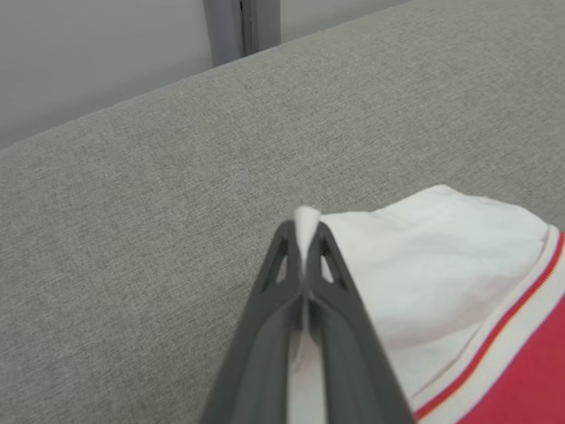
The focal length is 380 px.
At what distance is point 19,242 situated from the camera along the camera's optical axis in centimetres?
19.3

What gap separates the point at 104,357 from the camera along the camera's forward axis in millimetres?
165

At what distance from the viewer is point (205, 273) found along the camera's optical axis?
0.18 metres

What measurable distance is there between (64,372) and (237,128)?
14.8 centimetres

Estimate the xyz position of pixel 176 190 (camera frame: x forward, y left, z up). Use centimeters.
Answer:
(20.8, 5.5, 1.1)

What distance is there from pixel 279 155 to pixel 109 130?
0.335 ft

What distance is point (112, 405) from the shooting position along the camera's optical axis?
0.16 m

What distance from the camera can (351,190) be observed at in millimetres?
207

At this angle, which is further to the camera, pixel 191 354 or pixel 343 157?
pixel 343 157

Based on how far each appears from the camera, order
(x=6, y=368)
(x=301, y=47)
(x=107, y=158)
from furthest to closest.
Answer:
1. (x=301, y=47)
2. (x=107, y=158)
3. (x=6, y=368)

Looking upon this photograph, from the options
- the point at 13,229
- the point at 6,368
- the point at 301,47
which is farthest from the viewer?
the point at 301,47

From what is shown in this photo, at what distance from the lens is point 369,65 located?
264 millimetres

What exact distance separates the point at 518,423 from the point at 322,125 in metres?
0.18

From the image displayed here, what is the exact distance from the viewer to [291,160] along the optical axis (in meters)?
0.22

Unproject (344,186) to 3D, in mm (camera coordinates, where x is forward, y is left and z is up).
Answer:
(208, -35, 14)

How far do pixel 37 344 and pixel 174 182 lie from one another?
0.10 metres

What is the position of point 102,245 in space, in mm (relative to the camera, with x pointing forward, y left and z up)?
(191, 86, -16)

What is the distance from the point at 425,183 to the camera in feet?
0.69

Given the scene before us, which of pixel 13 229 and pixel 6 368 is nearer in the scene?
pixel 6 368

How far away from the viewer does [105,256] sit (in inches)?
7.41

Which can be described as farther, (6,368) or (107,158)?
(107,158)

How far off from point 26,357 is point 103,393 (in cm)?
3.8

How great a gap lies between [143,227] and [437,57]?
0.761ft
